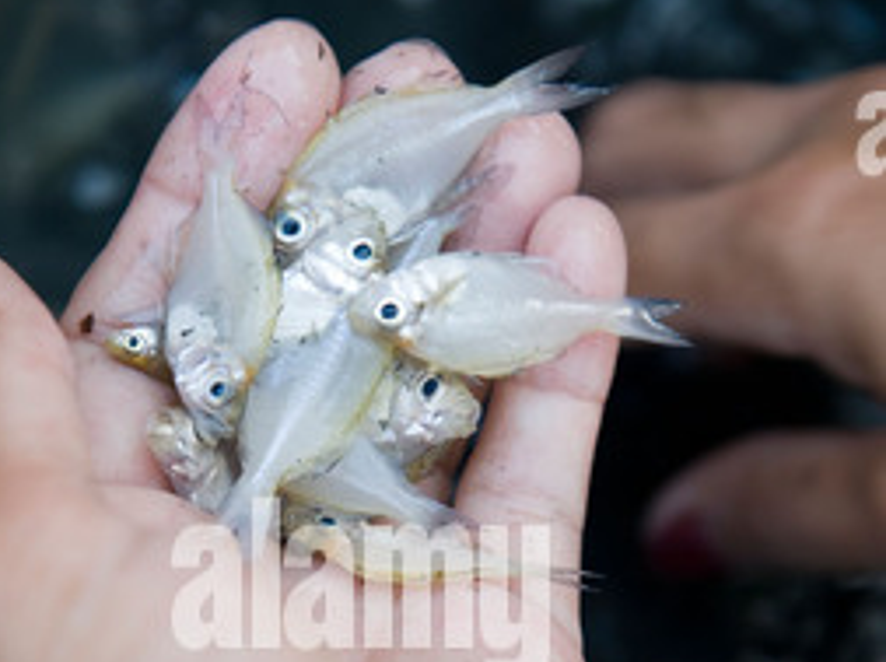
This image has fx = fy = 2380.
[INFO] the pile of small fish camera depth (cm): 34.9
